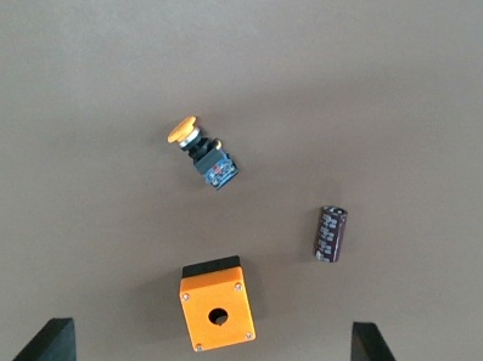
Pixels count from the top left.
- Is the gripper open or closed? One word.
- Open
- Hey, is the point at column 331, row 233 within 90 centimeters of your fingertips right now? (yes/no)
- yes
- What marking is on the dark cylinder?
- It has light-coloured printed markings on its side.
- In the eye-in-hand camera, how far vertically is the button at column 205, row 151 from the gripper's approach line, in cm?
- 3.0 centimeters up
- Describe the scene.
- Three objects lie spread out on a plain grey surface: a push button with an orange cap, an orange and black box with a round hole, and a dark cylinder. Two black gripper fingers show at the bottom corners.
- Is the button at column 205, row 151 right of the gripper or left of it?
- left
